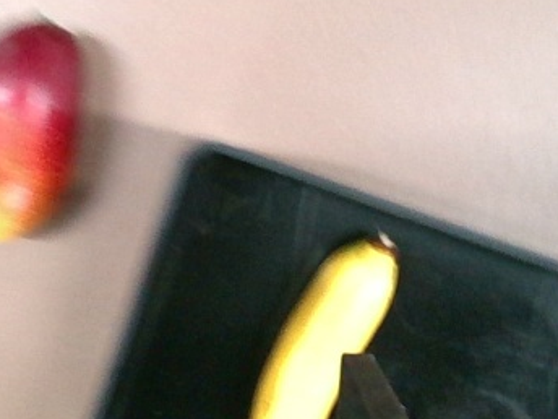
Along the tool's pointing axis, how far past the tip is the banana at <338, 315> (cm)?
about 15.7 cm

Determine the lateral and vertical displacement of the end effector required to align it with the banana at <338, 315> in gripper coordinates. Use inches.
right by 3.3 in, down by 1.5 in

